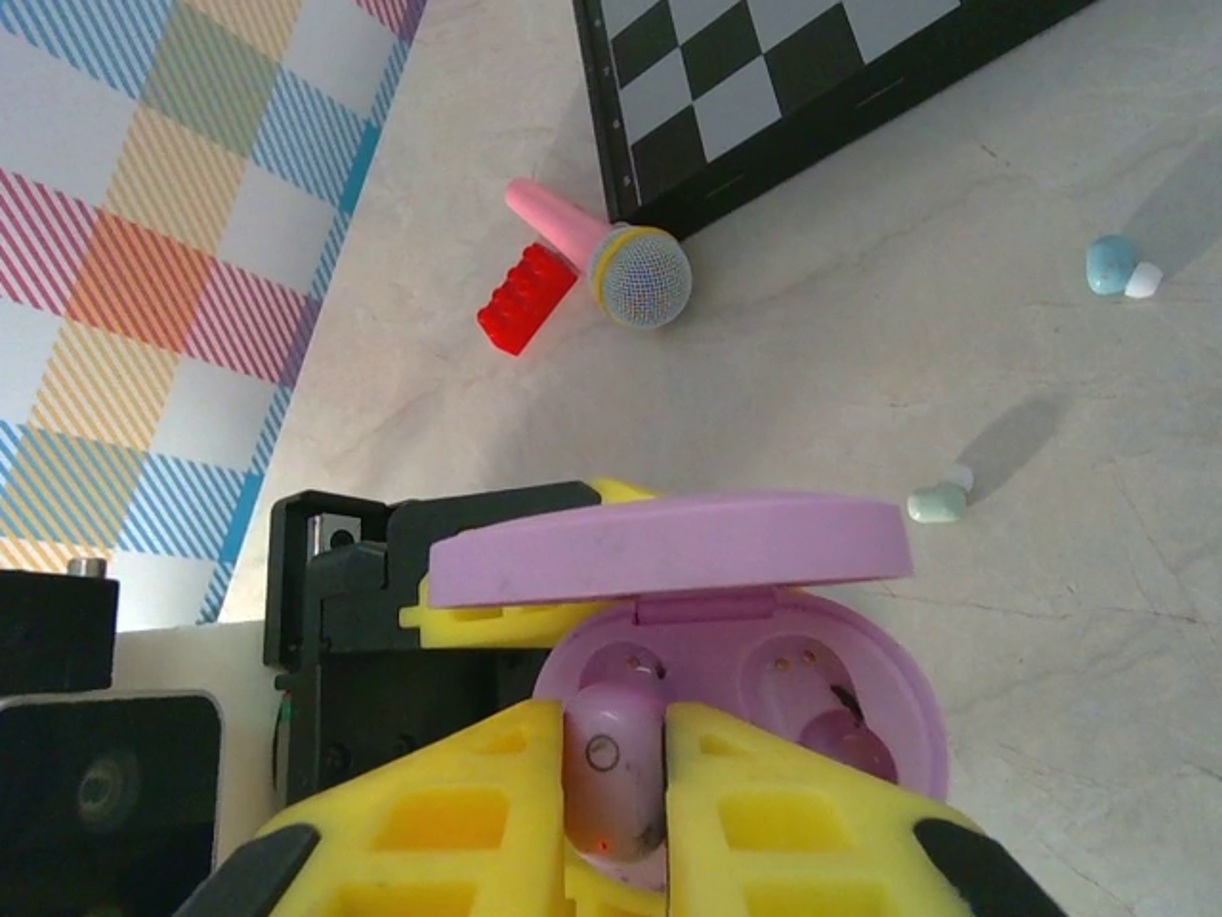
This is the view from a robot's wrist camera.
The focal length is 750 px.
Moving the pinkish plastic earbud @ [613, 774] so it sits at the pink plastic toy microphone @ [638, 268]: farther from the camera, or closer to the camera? Farther.
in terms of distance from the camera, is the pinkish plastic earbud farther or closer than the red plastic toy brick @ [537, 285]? Closer.
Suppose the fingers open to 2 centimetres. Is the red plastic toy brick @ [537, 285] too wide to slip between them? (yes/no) Yes.
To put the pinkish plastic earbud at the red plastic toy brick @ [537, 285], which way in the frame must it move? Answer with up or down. Up.
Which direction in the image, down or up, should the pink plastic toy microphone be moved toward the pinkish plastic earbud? Down.
